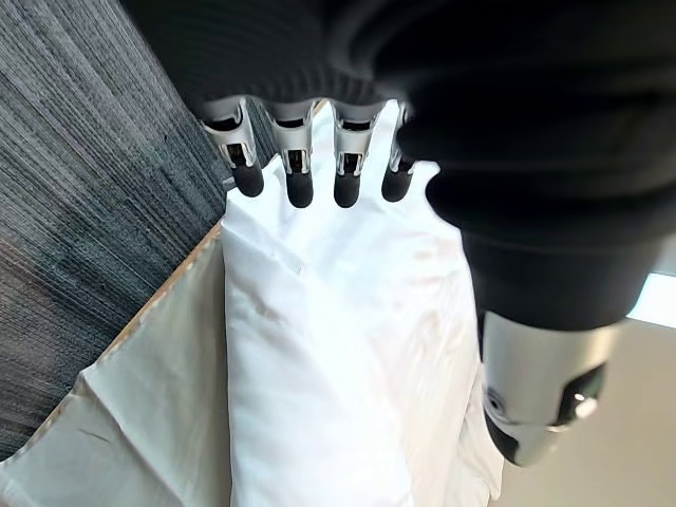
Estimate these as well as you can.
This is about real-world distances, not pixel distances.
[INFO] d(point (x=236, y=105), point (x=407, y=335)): 380 mm
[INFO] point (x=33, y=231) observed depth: 486 mm
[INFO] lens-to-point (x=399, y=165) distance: 166 mm
